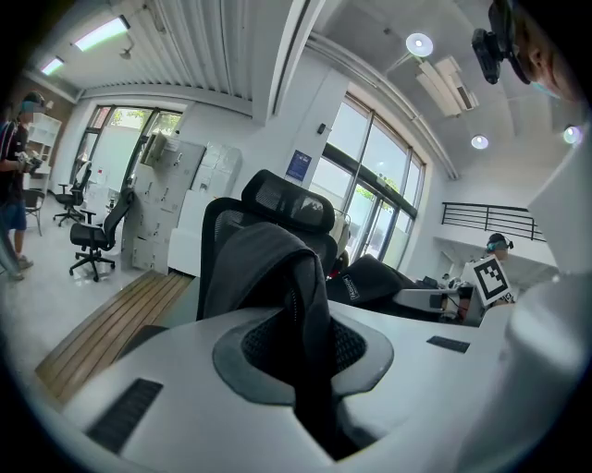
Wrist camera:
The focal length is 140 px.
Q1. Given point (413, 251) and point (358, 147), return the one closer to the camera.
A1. Point (358, 147)

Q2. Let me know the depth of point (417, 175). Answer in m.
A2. Approximately 3.37 m

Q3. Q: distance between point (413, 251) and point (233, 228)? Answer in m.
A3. Approximately 4.50 m

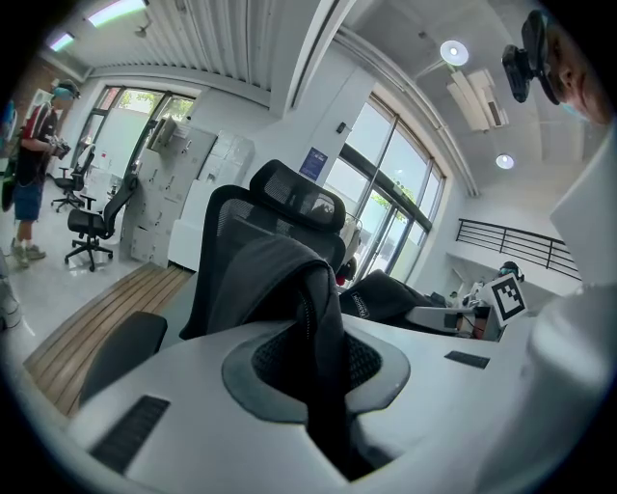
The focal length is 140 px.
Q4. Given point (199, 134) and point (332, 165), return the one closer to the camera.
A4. Point (199, 134)

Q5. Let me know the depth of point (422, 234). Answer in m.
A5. Approximately 3.57 m

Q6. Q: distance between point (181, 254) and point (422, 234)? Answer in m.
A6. Approximately 5.24 m

